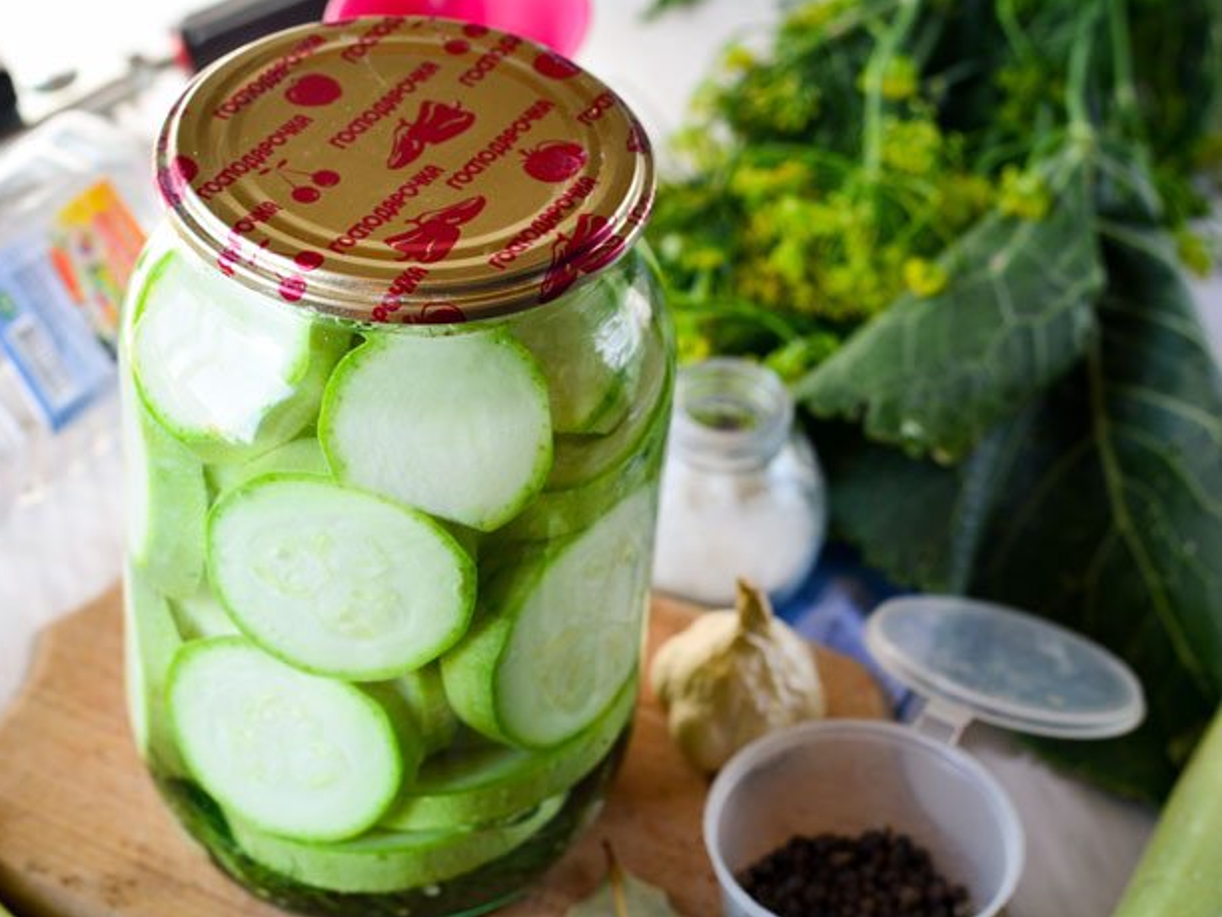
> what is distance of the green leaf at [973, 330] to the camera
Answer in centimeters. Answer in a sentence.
Seen from the camera, the green leaf at [973, 330] lies at a depth of 55.7 centimeters.
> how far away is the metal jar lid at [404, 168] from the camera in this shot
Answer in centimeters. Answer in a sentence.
Seen from the camera, the metal jar lid at [404, 168] lies at a depth of 37.4 centimeters.
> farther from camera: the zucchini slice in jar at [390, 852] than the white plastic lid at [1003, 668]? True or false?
False
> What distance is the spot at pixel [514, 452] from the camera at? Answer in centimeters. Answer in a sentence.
The camera sees the spot at pixel [514, 452] at a depth of 36.7 centimeters.
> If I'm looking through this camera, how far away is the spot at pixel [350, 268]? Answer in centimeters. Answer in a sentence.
From the lens, the spot at pixel [350, 268] is about 35.2 centimeters away.
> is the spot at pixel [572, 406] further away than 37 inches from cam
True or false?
False
